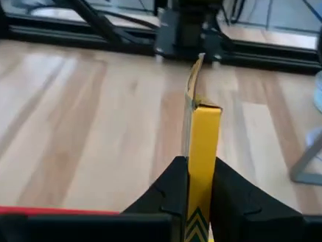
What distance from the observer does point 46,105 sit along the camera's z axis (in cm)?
35.5

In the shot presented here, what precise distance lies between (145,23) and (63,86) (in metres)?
0.257

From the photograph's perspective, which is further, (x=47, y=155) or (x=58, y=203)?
(x=47, y=155)

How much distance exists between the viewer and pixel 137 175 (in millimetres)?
284

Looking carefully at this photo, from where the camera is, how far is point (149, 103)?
373 mm

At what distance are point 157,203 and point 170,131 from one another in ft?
0.896

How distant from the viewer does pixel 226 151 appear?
316 mm

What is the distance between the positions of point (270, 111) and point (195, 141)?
1.102 ft

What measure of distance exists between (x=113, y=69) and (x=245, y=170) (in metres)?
0.276

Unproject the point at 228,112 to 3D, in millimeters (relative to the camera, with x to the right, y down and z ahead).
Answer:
(106, -13, 368)

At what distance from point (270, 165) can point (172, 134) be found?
13.6cm

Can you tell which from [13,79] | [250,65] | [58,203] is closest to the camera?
[58,203]

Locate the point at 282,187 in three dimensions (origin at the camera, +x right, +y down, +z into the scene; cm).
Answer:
(14.8, 8.1, 28.1)

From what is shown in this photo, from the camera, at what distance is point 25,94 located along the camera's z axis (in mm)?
369

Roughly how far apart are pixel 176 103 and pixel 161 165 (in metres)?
0.117

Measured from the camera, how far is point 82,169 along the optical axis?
285mm

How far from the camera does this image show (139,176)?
284 millimetres

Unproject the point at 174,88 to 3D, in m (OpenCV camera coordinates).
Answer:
(0.024, -0.053, 0.401)

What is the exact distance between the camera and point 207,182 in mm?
86

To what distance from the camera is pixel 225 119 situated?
35.6 cm

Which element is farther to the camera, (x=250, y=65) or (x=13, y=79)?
(x=250, y=65)

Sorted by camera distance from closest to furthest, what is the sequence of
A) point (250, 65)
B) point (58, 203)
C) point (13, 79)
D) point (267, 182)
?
point (58, 203)
point (267, 182)
point (13, 79)
point (250, 65)
